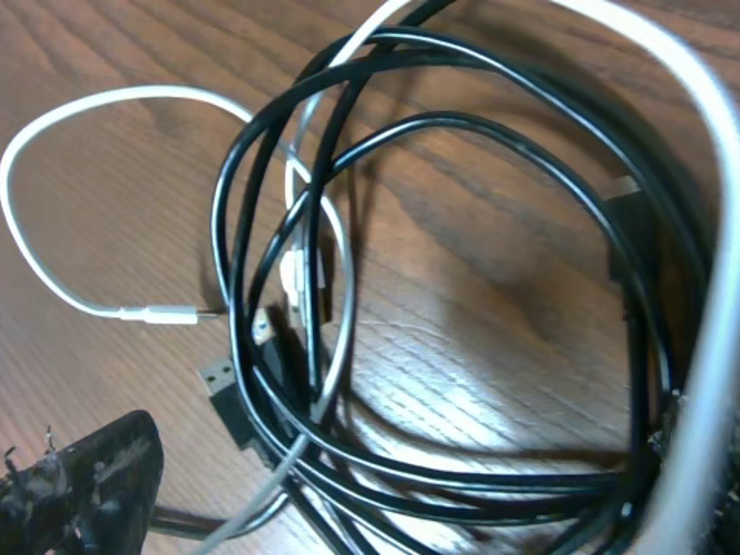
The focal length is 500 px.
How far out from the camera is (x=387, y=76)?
0.519 ft

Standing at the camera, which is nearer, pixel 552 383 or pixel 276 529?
pixel 552 383

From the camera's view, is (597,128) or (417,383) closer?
(597,128)

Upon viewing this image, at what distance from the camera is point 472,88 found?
14.4 centimetres

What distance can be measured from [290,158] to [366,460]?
101mm

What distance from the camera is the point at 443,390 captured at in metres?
0.145

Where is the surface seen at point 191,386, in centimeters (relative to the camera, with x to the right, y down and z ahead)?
(-6.8, 4.2, 19.7)

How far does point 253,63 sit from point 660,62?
0.447 feet

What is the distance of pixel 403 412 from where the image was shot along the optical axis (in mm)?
151

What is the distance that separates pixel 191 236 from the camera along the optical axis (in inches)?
7.87

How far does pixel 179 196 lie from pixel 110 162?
0.050 metres

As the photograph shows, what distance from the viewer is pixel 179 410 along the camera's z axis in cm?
19.9

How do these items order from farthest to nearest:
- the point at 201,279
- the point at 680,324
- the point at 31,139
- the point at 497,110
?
the point at 31,139 → the point at 201,279 → the point at 497,110 → the point at 680,324

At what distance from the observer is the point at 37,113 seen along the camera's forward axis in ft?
0.853

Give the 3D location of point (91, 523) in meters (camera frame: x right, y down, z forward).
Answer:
(-0.040, 0.035, 0.073)

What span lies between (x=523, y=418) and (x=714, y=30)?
10.7cm

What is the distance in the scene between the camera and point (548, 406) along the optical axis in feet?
0.427

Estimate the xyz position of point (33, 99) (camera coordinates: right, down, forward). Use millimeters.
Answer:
(-172, -91, 263)

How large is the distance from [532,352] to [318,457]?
77 mm

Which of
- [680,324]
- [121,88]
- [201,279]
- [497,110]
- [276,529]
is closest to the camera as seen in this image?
[680,324]

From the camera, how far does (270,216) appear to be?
0.180 metres

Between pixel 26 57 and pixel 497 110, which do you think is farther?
pixel 26 57

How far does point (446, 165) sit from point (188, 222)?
0.109 meters
